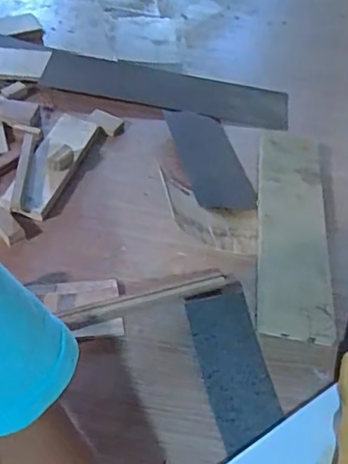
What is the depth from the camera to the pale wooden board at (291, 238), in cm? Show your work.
Edges: (279, 131), (299, 342)
Physical size parallel to the image plane ≈ 27.9 cm
Size in pixels = √((299 - 279)² + (342 - 131)²) = 212 px
Focal length ≈ 540 px
Distance from the camera = focal length · physical size / size in pixels = 540 · 27.9 / 212 = 71.1 cm
